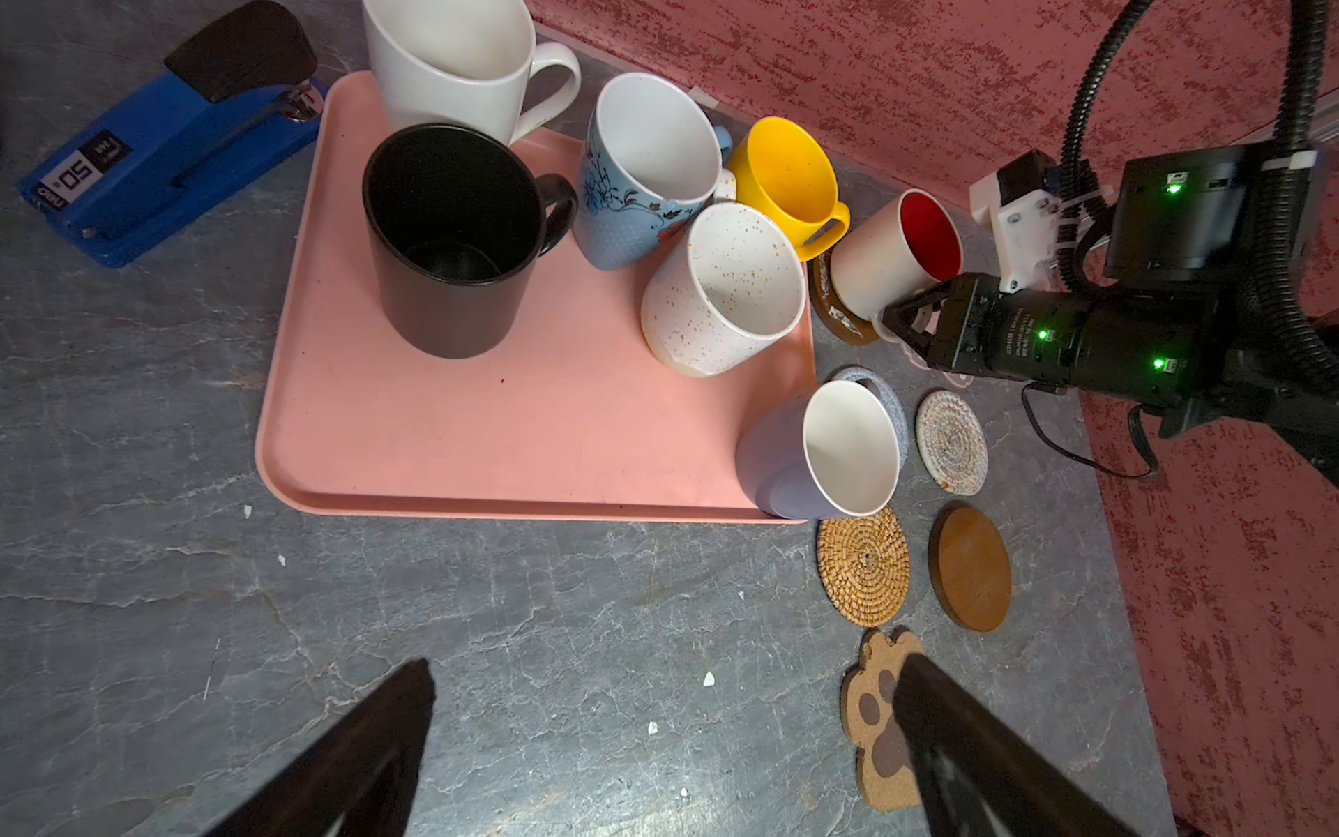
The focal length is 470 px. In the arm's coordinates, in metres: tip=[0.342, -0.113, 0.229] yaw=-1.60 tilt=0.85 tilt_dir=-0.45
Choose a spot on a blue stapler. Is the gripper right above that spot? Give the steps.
Blue stapler: at (165, 144)
Going straight down, the gripper lands at: (505, 607)
Error right in the image: about -0.182 m
Error up in the image: about 0.206 m
Image right, in the arm's axes = (cos(yaw), sin(yaw)) = (cos(-1.60), sin(-1.60)) = (-0.029, -1.000)
Image up, in the arm's axes = (-sin(yaw), cos(yaw)) = (1.000, -0.029)
Move = error right * image right + error up * image up = -0.182 * (-0.029, -1.000) + 0.206 * (1.000, -0.029) = (0.211, 0.176) m
Goal = tip + move = (0.342, -0.113) + (0.211, 0.176) = (0.553, 0.063) m
Distance to move = sqrt(0.211^2 + 0.176^2) = 0.275 m
Lined up (within 0.02 m)? 0.275 >= 0.02, so no
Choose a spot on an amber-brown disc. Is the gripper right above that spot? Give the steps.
Amber-brown disc: at (835, 319)
Going straight down, the gripper lands at: (505, 607)
Error right in the image: about 0.279 m
Error up in the image: about 0.233 m
Image right, in the arm's axes = (cos(yaw), sin(yaw)) = (cos(-1.60), sin(-1.60)) = (-0.029, -1.000)
Image up, in the arm's axes = (-sin(yaw), cos(yaw)) = (1.000, -0.029)
Move = error right * image right + error up * image up = 0.279 * (-0.029, -1.000) + 0.233 * (1.000, -0.029) = (0.225, -0.286) m
Goal = tip + move = (0.342, -0.113) + (0.225, -0.286) = (0.567, -0.399) m
Distance to move = sqrt(0.225^2 + (-0.286)^2) = 0.364 m
Lined up (within 0.02 m)? 0.364 >= 0.02, so no
